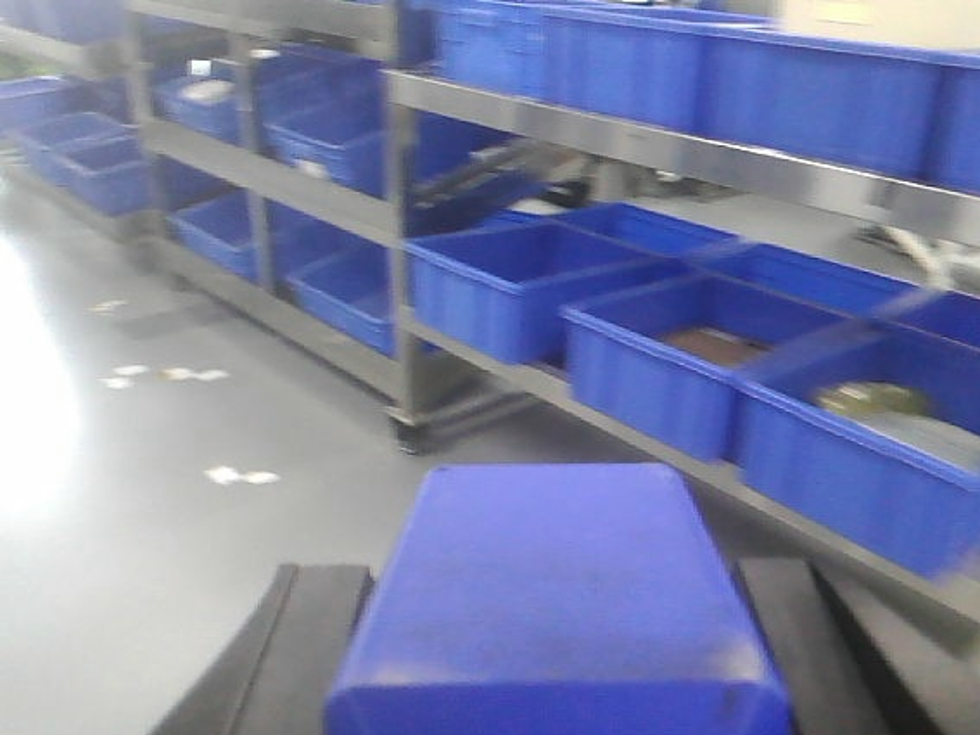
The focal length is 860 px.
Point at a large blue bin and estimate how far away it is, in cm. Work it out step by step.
Position in the image: (559, 666)
Endpoints: (351, 647), (764, 647)
Apparent size = 764 - 351 = 413 px
Real size ≈ 4.1 cm
Distance = focal length × real size / apparent size = 860 × 4.1 / 413 = 8.5 cm
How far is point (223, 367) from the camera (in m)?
2.456
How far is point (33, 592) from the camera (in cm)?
155.9
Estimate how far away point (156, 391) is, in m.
2.307
